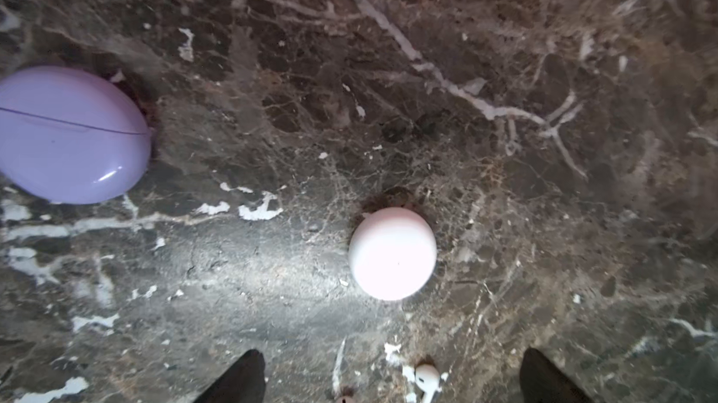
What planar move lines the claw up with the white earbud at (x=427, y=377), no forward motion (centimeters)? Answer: right by 2.5, down by 10.1
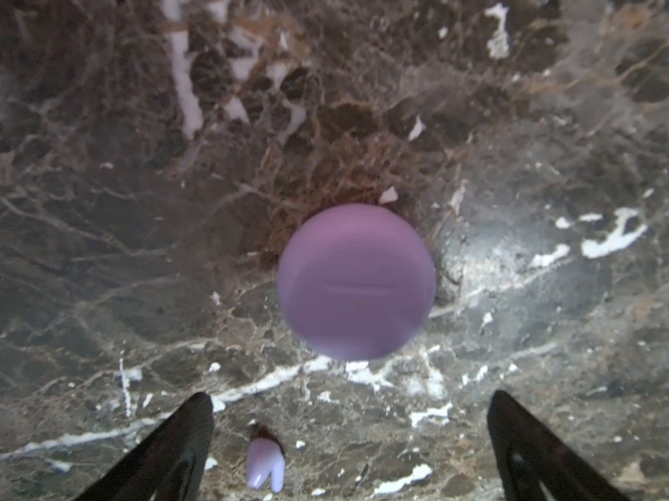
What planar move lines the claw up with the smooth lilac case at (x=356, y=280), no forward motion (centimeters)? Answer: right by 0.2, up by 4.0
